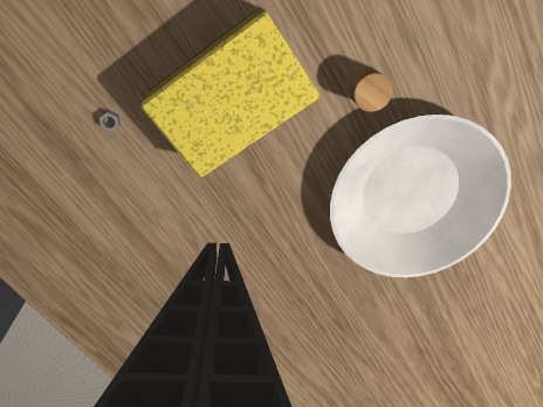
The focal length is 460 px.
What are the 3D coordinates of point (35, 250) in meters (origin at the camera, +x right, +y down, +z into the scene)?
(-0.198, 0.040, 0.381)

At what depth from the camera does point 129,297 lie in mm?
411

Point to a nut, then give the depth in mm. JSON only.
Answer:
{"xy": [107, 125], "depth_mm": 334}

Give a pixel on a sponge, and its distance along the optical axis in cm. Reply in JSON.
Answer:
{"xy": [229, 94], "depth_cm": 29.7}

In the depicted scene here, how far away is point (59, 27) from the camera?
0.999 feet

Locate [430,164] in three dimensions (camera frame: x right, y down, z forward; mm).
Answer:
(126, -31, 372)

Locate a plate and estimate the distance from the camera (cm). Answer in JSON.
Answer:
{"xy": [420, 195], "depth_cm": 38.5}

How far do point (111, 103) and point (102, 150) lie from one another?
3.8 centimetres

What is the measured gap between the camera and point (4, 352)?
4.724 ft

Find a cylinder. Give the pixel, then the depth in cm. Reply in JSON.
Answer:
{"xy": [369, 88], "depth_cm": 31.6}

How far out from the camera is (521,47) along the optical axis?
0.340 m

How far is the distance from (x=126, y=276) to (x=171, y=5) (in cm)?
22.7

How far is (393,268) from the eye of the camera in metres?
0.395

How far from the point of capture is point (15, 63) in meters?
0.312

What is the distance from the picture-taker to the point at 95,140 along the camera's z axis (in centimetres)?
34.2

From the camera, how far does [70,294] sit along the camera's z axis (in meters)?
0.404
